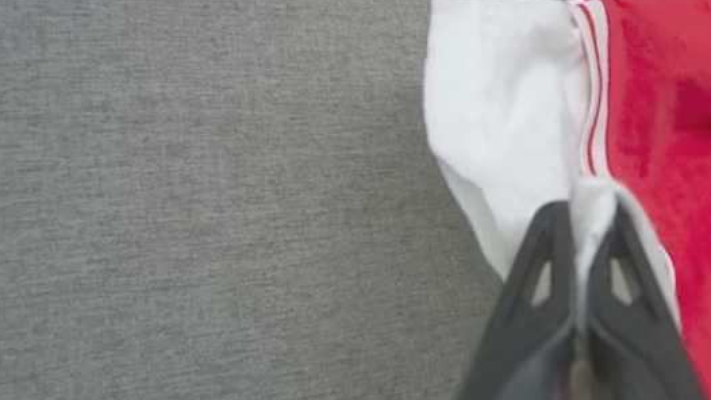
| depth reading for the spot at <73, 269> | 19 centimeters. |
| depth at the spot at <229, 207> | 20 centimeters. |
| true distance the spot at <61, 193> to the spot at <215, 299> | 5 centimeters. |
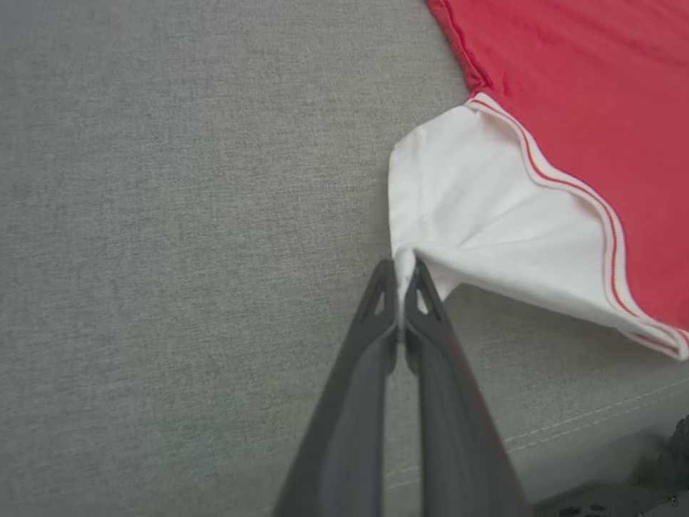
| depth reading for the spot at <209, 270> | 16 centimeters. |
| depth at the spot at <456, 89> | 19 centimeters. |
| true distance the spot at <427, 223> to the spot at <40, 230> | 16 centimeters. |
